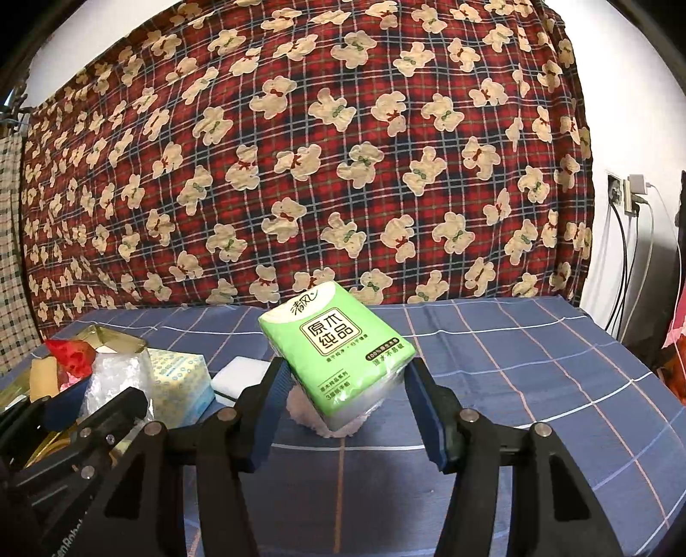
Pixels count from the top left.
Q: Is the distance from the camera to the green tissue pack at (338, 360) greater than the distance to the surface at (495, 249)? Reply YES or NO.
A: NO
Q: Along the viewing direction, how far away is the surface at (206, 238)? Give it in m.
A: around 0.404 m
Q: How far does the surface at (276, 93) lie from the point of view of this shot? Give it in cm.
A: around 30.9 cm
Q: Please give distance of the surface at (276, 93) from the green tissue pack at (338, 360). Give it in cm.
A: around 40.7 cm
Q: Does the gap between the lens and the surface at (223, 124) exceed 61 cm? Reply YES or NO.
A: NO
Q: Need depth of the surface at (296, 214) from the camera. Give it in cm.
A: around 39.7 cm
